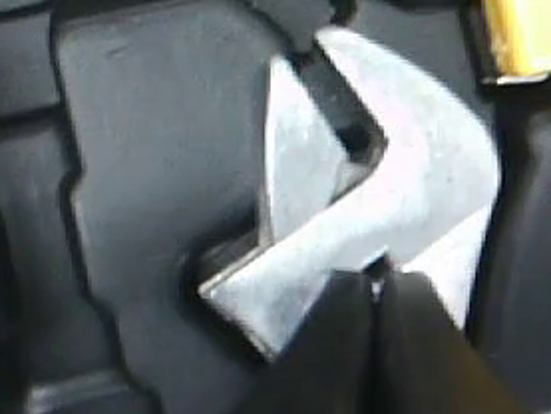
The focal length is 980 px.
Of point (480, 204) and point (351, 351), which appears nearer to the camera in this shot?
point (351, 351)

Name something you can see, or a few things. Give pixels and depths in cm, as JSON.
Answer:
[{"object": "wrench", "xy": [372, 202], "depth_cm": 13.5}]

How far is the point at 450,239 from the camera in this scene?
0.136 m

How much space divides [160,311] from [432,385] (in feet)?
0.207

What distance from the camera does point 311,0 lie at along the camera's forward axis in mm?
158

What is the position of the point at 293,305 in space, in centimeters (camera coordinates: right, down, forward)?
(0.3, 1.3, 13.6)

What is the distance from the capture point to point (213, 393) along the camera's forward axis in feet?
0.479

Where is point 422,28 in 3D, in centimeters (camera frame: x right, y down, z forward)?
(2.3, -2.8, 14.9)

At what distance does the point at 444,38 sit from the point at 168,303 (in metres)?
0.057

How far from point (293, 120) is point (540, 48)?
37mm

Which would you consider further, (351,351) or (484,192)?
(484,192)

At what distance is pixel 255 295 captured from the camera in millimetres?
137

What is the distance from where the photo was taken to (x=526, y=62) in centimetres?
14.0

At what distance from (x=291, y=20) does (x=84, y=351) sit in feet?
0.201

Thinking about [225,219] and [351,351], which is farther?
[225,219]

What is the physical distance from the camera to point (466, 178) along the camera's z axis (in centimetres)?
13.6

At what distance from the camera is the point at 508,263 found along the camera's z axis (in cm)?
14.1

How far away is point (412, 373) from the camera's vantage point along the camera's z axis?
3.62 inches
